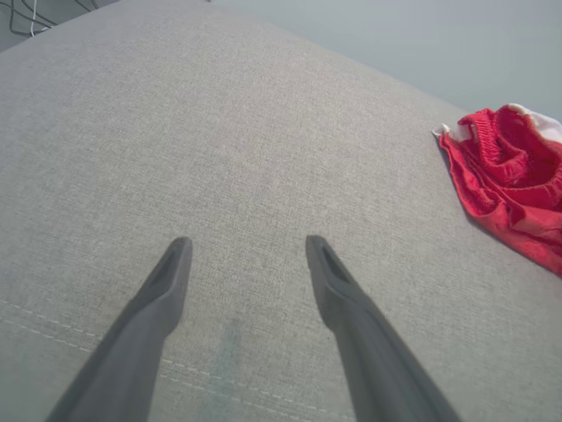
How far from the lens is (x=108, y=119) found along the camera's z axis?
18.5cm

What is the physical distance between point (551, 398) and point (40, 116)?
1.252 feet

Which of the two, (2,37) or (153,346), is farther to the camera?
(2,37)

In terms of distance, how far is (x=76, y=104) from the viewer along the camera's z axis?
0.19m

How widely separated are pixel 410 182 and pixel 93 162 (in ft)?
0.78

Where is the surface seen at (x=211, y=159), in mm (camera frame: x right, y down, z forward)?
(-47, -34, 192)

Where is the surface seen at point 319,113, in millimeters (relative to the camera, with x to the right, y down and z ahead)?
(35, -88, 270)

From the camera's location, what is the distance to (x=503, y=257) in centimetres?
23.7

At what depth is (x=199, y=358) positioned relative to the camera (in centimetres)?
13.4

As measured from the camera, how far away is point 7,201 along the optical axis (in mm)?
136

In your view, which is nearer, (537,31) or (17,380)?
(17,380)

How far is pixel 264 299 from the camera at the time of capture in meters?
0.16

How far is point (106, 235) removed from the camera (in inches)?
5.70

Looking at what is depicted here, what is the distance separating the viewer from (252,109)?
0.787ft

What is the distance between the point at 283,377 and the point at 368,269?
0.274 feet

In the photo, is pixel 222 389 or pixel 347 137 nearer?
pixel 222 389

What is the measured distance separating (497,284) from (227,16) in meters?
0.40

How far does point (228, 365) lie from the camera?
0.451 ft

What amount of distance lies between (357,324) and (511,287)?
21.6 cm

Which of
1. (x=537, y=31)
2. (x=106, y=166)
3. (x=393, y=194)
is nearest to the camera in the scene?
(x=106, y=166)

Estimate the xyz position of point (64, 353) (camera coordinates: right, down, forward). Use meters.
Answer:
(-0.097, 0.064, 0.115)

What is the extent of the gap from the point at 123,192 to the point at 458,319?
22.3 cm

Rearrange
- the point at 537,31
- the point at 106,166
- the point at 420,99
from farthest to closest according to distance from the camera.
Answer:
the point at 537,31
the point at 420,99
the point at 106,166
